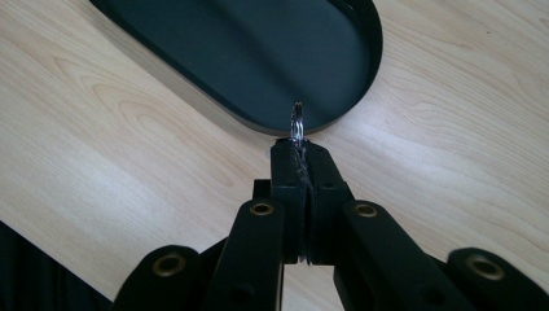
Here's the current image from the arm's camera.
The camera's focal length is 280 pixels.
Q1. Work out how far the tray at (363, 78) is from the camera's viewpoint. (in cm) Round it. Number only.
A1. 25

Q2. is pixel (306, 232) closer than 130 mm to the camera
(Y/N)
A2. Y

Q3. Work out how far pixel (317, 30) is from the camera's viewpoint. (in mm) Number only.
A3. 257

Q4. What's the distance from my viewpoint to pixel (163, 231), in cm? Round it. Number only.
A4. 24

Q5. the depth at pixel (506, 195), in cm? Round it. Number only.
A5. 24

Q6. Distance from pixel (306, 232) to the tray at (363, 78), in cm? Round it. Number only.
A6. 20

